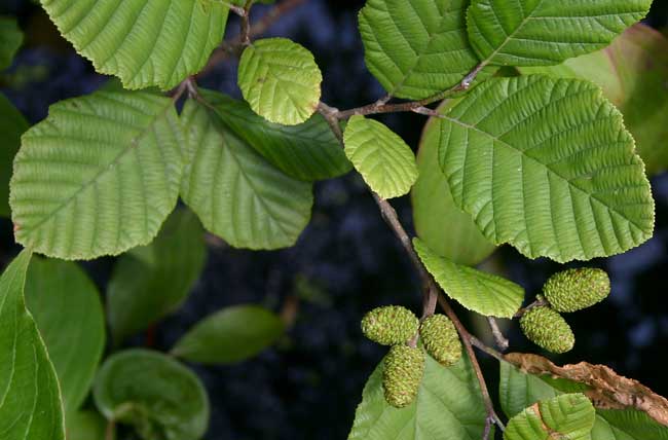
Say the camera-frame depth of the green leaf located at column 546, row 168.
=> 12.5 in
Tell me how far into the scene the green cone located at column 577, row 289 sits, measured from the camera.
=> 12.5 in
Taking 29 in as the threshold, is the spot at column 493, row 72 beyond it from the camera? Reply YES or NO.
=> NO
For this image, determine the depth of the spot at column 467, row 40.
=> 12.5 in
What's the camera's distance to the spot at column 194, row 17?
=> 12.6 in
